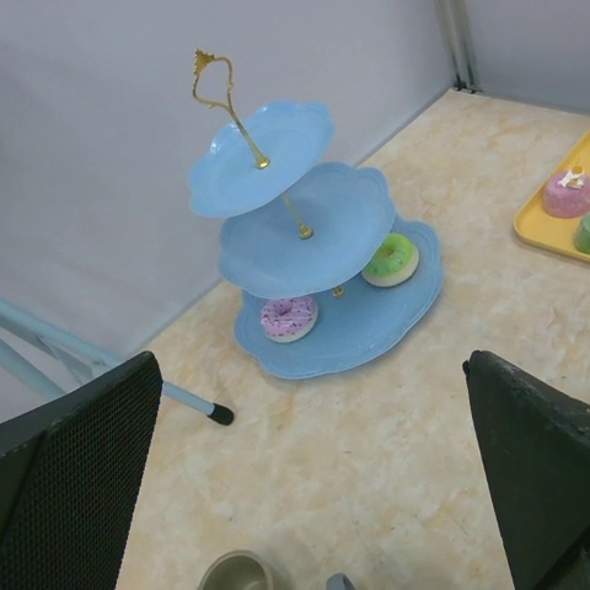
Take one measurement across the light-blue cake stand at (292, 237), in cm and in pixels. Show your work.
Real span ≈ 27.5 cm
Endpoints: (211, 145), (390, 348)
Span in the image = √((390 − 211)² + (348 − 145)²) = 271 px
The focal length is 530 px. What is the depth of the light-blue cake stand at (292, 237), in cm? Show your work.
Distance = focal length × real span / span in the image = 530 × 27.5 / 271 = 53.8 cm
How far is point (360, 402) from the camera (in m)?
0.535
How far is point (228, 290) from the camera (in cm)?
73.8
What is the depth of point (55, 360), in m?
0.657
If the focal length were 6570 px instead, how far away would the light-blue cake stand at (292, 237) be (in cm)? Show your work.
Distance = focal length × real span / span in the image = 6570 × 27.5 / 271 = 666.7 cm
